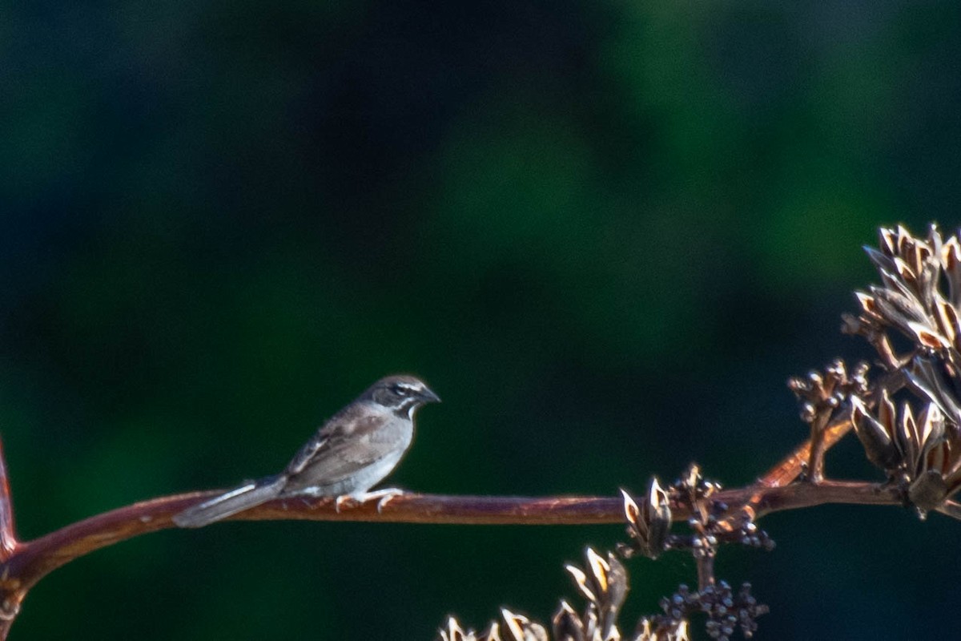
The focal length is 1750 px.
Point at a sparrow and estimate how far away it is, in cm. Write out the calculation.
Position in the image: (336, 454)
Edges: (178, 526), (438, 399)
Size in pixels = sqrt((438 - 178)^2 + (526 - 399)^2) = 289 px
Real size: about 14.1 cm
Depth = focal length * real size / size in pixels = 1750 * 14.1 / 289 = 85.4 cm
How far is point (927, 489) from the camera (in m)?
0.450
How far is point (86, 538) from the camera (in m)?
0.547
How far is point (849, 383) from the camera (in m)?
0.477
